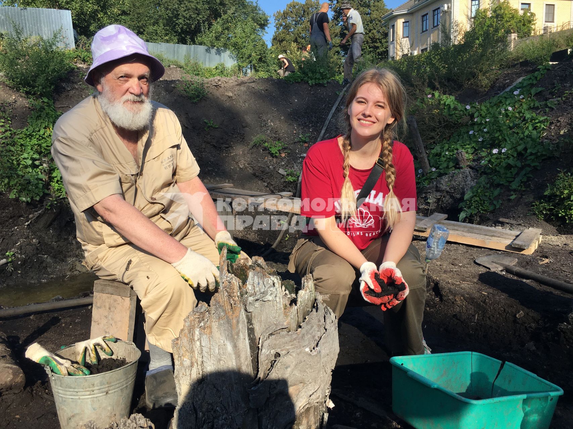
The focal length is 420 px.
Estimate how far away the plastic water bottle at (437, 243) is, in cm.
292.8
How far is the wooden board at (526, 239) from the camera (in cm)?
450.0
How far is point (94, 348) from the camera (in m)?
2.066
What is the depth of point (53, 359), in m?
1.879
